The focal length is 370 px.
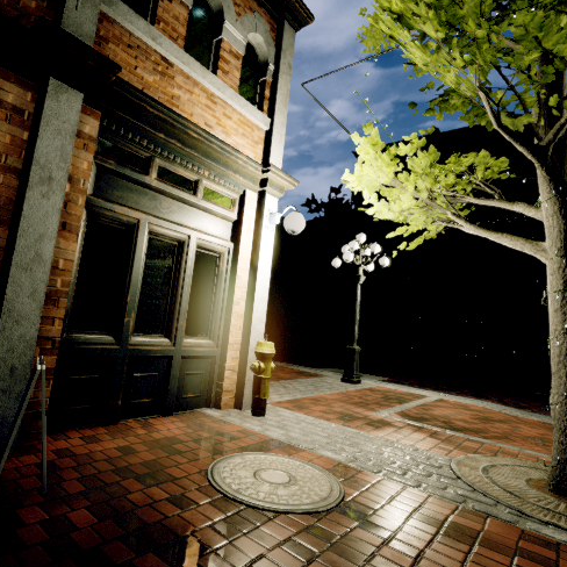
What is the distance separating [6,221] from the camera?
293cm

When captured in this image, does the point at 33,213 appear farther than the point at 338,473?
No

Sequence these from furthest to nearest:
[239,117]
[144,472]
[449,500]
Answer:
1. [239,117]
2. [449,500]
3. [144,472]

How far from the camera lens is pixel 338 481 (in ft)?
10.1

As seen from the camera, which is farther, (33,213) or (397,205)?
(397,205)

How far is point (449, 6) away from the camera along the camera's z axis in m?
3.40

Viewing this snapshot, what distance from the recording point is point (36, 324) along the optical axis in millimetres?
2929

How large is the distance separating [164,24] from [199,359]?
4.05 m

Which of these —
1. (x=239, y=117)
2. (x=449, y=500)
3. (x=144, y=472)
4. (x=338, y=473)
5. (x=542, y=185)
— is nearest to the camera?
(x=144, y=472)

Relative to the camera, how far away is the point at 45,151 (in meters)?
2.93

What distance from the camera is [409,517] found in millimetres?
2782

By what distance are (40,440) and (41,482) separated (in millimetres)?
827

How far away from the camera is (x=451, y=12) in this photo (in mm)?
3418

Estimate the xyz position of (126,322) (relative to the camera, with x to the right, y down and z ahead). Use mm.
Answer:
(-1709, 413, 3899)

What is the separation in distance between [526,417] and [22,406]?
8908 millimetres

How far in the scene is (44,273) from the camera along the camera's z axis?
9.72ft

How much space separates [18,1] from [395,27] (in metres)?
3.18

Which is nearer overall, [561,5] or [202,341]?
[561,5]

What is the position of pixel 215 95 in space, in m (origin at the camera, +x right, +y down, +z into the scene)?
(-0.90, -2.47, 4.71)

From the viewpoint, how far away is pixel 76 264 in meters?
3.49

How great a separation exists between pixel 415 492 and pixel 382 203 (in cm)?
318

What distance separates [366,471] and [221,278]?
289cm

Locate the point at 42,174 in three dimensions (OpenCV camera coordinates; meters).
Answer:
(-2.03, -0.91, 2.92)
